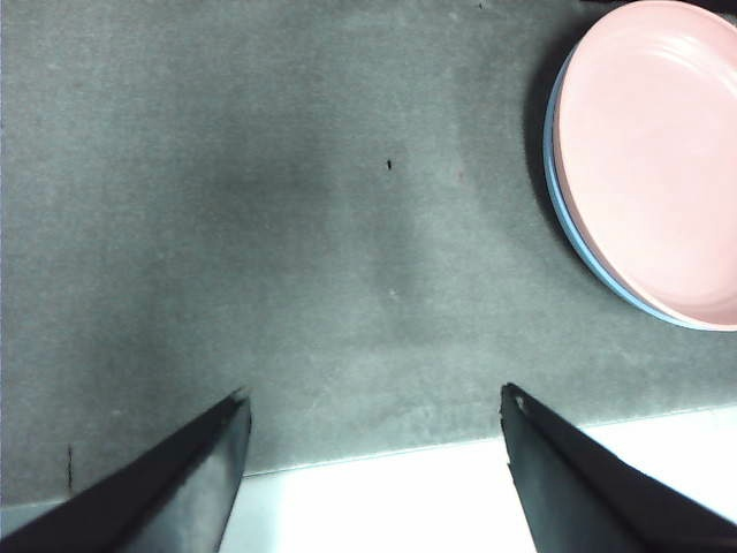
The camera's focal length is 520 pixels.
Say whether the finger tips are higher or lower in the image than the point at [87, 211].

lower

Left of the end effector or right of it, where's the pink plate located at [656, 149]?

right

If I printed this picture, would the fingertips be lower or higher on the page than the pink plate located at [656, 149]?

lower

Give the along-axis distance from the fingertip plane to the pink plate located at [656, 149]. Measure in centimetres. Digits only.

23.3

